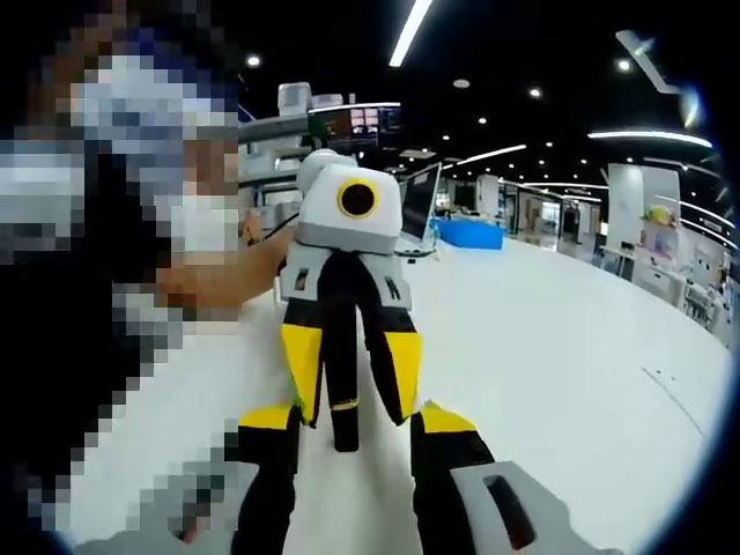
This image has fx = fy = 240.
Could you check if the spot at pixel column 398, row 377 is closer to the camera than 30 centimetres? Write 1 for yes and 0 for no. 1
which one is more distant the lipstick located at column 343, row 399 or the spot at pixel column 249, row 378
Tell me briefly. Probably the spot at pixel column 249, row 378.
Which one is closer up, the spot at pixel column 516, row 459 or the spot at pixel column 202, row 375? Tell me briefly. The spot at pixel column 516, row 459 is in front.
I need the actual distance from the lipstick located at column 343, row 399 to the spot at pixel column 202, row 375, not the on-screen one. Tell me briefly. My estimate is 16.1 centimetres.
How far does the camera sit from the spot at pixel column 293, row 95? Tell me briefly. Approximately 168.1 centimetres.
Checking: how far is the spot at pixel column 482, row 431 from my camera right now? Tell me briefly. 13.2 centimetres from the camera.
